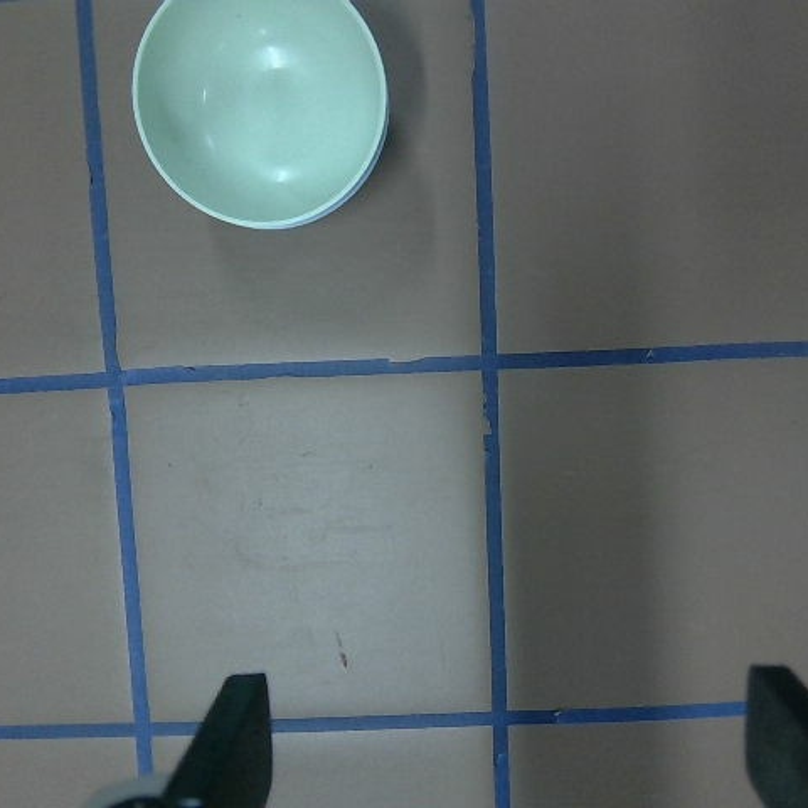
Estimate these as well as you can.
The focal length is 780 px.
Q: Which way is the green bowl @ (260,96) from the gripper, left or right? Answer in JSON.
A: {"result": "left"}
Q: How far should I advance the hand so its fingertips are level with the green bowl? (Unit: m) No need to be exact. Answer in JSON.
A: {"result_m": 0.34}
